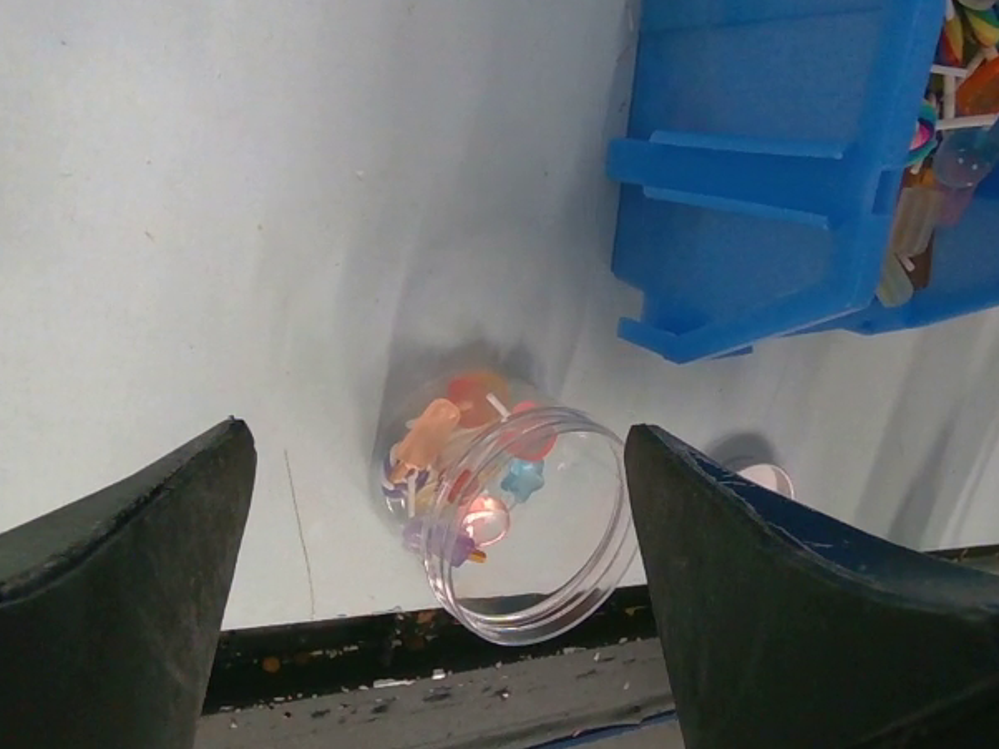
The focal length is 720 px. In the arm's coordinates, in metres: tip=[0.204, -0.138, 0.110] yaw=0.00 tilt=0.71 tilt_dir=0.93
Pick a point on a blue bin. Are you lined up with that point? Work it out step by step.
Blue bin: at (785, 45)
Spot straight below the gripper: (292, 317)
Gap right in the image ~ 0.130 m
Gap up in the image ~ 0.084 m
Image right, in the arm's axes = (cos(yaw), sin(yaw)) = (cos(0.00), sin(0.00)) = (1.000, 0.000)
Image up, in the arm's axes = (-sin(yaw), cos(yaw)) = (0.000, 1.000)
Move = gap right * image right + gap up * image up = 0.130 * (1.000, 0.000) + 0.084 * (0.000, 1.000) = (0.130, 0.084) m
Goal = tip + move = (0.204, -0.138) + (0.130, 0.084) = (0.334, -0.054) m
Length of the move = sqrt(0.130**2 + 0.084**2) = 0.155 m
Lined up (within 0.02 m)? 0.155 >= 0.02, so no
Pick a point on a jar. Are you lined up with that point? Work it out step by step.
Jar: at (526, 570)
Spot straight below the gripper: (292, 317)
Gap right in the image ~ 0.101 m
Gap up in the image ~ -0.135 m
Image right, in the arm's axes = (cos(yaw), sin(yaw)) = (cos(0.00), sin(0.00)) = (1.000, 0.000)
Image up, in the arm's axes = (-sin(yaw), cos(yaw)) = (0.000, 1.000)
Move = gap right * image right + gap up * image up = 0.101 * (1.000, 0.000) + (-0.135) * (0.000, 1.000) = (0.101, -0.135) m
Goal = tip + move = (0.204, -0.138) + (0.101, -0.135) = (0.305, -0.273) m
Length of the move = sqrt(0.101**2 + (-0.135)**2) = 0.169 m
Lined up (within 0.02 m)? 0.169 >= 0.02, so no
